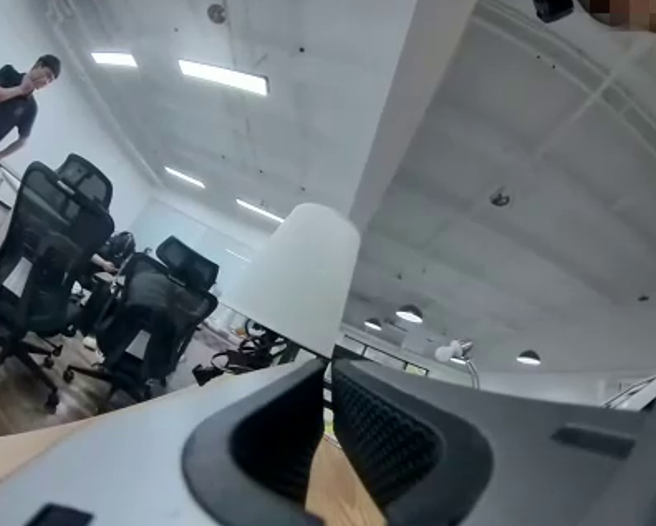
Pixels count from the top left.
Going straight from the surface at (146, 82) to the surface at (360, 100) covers 4.39 metres.
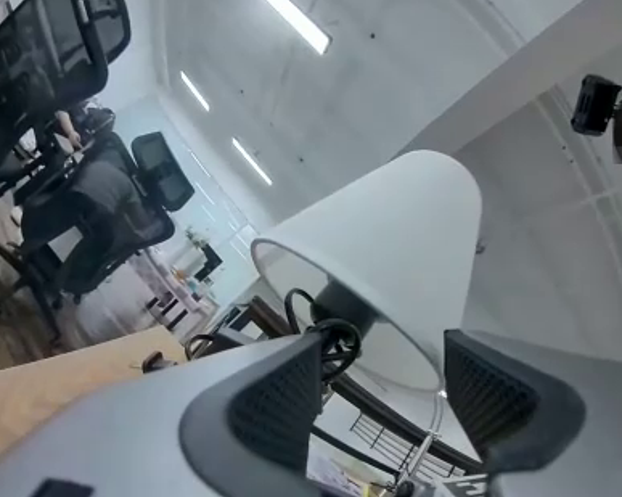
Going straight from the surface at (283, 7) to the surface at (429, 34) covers 1.54 metres.
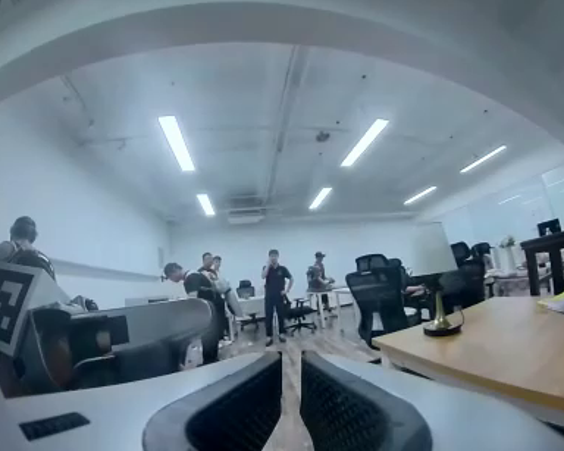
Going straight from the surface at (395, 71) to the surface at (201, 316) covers 3.83 metres.
